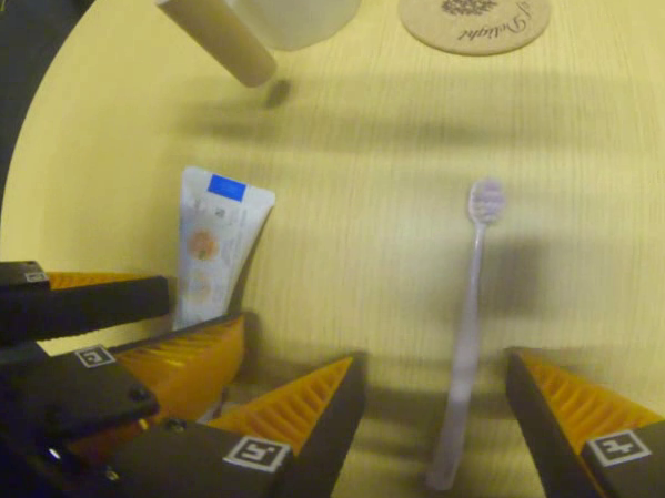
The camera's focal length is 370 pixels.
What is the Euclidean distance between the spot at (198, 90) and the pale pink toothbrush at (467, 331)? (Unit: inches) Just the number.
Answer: 9.4
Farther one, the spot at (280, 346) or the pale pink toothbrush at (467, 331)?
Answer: spot at (280, 346)
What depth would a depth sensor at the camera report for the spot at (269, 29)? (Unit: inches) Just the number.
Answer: 6.4
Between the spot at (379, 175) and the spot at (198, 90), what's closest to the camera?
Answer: spot at (379, 175)
